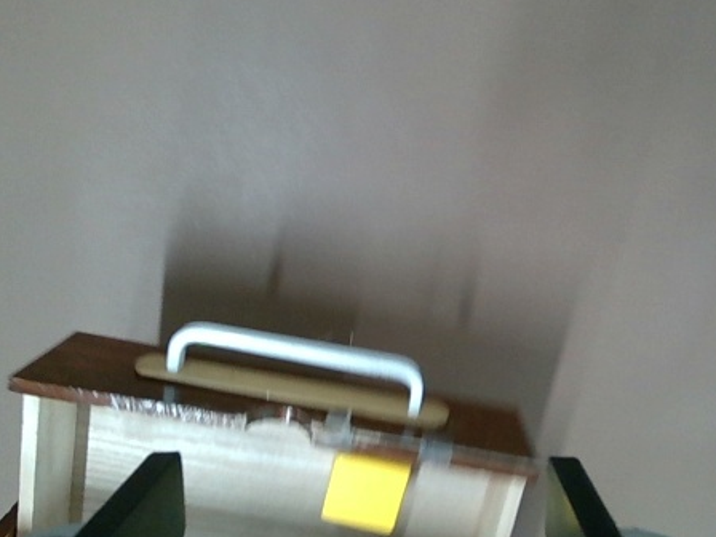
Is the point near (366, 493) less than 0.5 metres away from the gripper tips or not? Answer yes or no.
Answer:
yes
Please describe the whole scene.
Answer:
A pale wooden drawer or box with a dark brown edge and a silver handle sits in front of a plain greyish wall. A yellow square that looks like a sticky note is on its pale side, and shadows fall on the wall behind. Two dark gripper fingers show near the bottom of the view.
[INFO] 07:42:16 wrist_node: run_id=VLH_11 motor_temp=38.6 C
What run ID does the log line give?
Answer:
The run ID in the log line is VLH_11.
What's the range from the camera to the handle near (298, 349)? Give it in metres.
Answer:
0.399
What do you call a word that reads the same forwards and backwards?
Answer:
A palindrome
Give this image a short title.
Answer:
Wooden drawer against a plain wall
